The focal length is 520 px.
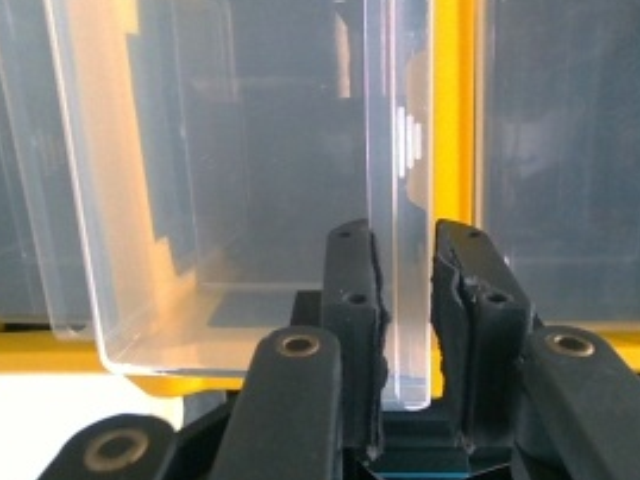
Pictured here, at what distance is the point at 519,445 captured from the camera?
7.3cm

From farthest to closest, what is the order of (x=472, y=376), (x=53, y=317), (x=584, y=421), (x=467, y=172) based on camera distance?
(x=53, y=317), (x=467, y=172), (x=472, y=376), (x=584, y=421)

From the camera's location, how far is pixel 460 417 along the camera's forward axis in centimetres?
7.9

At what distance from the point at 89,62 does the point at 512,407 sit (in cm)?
12.0

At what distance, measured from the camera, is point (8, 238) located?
0.543 ft

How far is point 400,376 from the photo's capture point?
0.319 ft

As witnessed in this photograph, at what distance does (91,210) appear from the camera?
0.14 m

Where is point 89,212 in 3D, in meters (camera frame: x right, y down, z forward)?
(-0.060, -0.007, 0.139)

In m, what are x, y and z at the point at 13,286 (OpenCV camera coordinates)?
(-0.096, 0.015, 0.169)

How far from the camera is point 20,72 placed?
140mm

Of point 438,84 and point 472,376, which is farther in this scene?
point 438,84

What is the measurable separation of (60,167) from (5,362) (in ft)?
0.23

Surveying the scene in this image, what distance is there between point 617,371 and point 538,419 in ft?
0.04

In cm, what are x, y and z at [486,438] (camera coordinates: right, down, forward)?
(2.5, 3.0, 7.7)

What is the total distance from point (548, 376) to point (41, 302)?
156 millimetres

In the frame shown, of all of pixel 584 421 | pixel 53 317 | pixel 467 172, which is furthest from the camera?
pixel 53 317

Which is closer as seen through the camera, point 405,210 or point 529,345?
point 529,345

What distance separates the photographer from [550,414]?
0.200 feet

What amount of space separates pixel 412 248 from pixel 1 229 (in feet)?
0.44

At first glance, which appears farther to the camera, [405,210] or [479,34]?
[479,34]

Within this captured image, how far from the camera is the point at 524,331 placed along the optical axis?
0.240 ft

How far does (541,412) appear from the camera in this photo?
0.06 m
